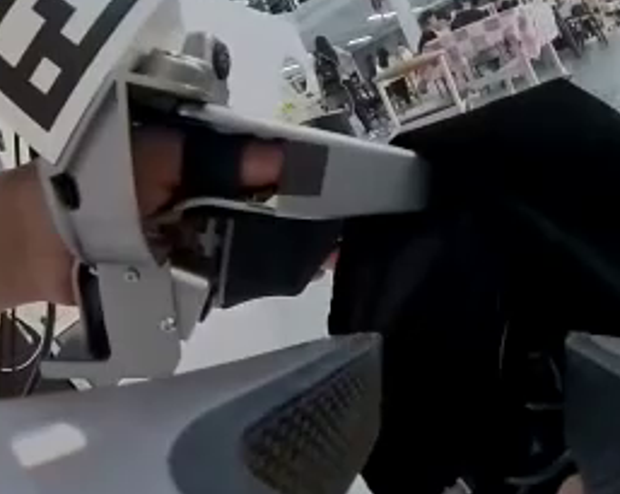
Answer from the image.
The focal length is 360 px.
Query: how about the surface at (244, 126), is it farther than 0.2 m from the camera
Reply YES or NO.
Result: NO
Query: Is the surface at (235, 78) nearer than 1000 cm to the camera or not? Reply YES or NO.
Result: YES
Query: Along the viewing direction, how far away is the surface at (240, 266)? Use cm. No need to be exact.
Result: about 18 cm
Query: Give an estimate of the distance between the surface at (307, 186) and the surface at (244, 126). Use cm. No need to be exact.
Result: about 3 cm
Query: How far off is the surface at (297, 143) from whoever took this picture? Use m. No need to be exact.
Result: about 0.12 m
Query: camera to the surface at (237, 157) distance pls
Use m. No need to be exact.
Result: about 0.13 m
